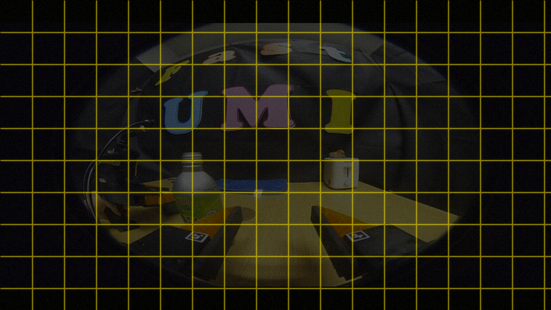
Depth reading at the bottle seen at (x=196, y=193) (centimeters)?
12.6 cm
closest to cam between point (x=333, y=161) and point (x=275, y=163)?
point (x=333, y=161)
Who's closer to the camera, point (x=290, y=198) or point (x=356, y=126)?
point (x=290, y=198)
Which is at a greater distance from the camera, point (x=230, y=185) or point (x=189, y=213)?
point (x=230, y=185)
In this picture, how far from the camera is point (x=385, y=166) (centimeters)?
56.8 cm
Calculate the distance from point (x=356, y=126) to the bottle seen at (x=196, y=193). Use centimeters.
71.0 cm
